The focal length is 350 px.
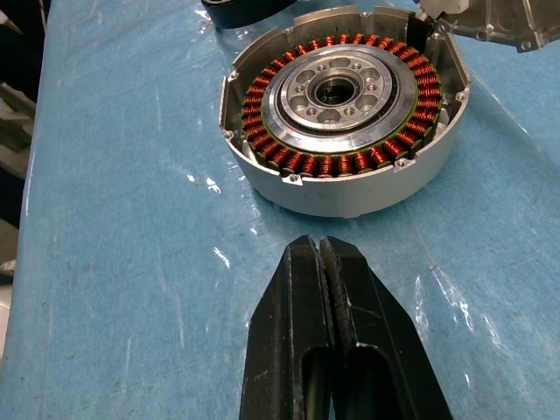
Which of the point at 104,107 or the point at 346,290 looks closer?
the point at 346,290

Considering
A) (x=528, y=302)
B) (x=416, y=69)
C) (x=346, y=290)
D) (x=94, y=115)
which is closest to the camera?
(x=346, y=290)

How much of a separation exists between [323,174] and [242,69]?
0.068 metres

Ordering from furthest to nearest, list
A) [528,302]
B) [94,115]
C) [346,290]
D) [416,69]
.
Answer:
1. [94,115]
2. [416,69]
3. [528,302]
4. [346,290]

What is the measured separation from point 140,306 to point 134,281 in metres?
0.013

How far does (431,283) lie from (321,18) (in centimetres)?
12.4

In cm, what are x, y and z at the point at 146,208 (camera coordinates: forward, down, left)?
(17.7, -0.2, 6.6)

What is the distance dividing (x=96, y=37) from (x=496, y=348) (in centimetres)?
32.5

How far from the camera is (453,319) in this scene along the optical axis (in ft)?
0.392

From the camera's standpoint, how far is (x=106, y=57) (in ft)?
0.836

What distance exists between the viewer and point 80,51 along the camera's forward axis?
10.50 inches

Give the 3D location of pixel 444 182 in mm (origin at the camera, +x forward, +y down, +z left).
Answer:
(145, -12, -71)

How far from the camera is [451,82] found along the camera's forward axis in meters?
0.134

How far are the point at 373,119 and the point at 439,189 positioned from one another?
44 millimetres

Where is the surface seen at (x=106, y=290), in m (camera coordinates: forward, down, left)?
(0.158, 0.036, 0.078)

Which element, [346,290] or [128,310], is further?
[128,310]

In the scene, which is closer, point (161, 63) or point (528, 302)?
point (528, 302)

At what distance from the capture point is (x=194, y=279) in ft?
0.500

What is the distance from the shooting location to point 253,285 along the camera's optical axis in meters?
0.145

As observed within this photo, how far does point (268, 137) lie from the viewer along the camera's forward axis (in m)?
0.140

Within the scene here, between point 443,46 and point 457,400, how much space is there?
0.421ft

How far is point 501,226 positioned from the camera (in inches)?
5.17

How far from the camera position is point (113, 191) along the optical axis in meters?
0.188
